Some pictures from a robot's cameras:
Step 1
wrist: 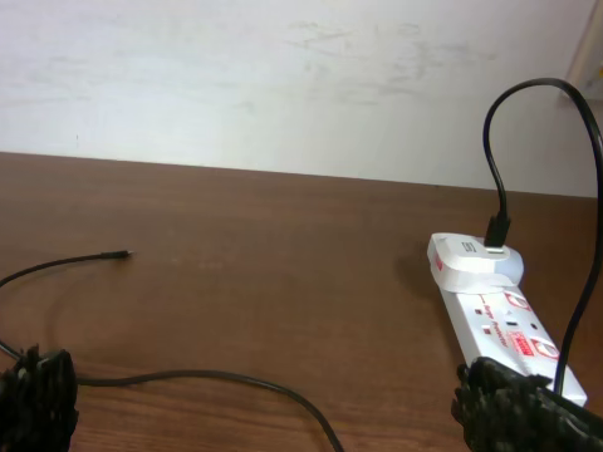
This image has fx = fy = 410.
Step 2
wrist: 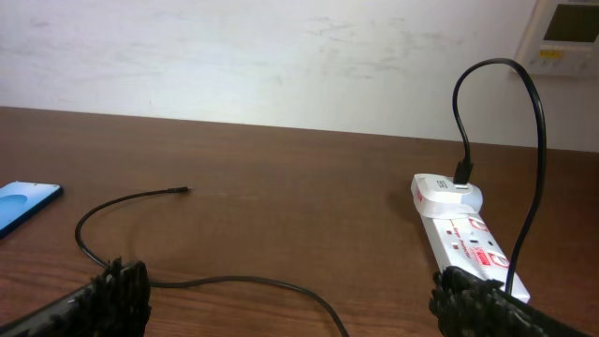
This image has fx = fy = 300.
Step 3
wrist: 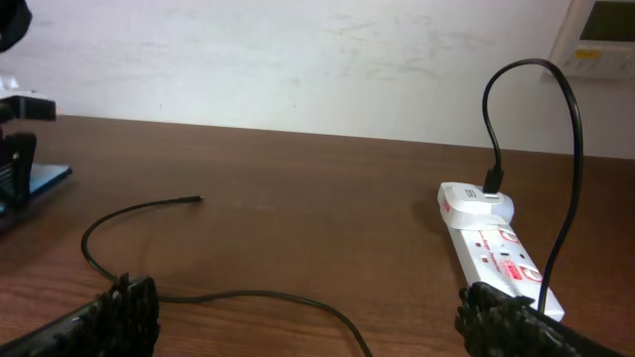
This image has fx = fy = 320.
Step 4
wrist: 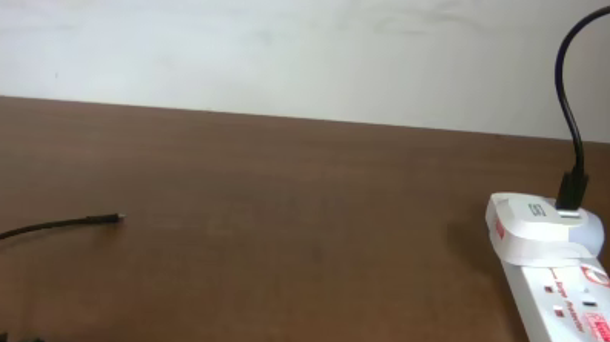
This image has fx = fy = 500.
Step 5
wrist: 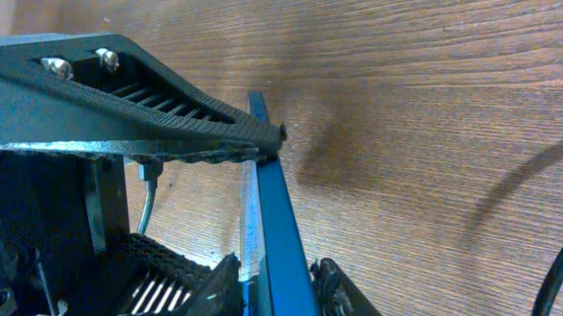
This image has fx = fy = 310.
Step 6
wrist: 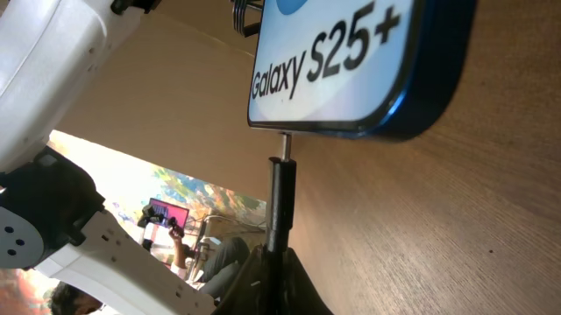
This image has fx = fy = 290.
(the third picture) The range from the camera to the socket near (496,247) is 0.325 m.
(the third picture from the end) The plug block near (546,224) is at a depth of 0.341 m.
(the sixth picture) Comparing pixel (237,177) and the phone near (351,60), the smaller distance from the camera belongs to the phone near (351,60).
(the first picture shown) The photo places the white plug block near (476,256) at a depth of 0.353 m.
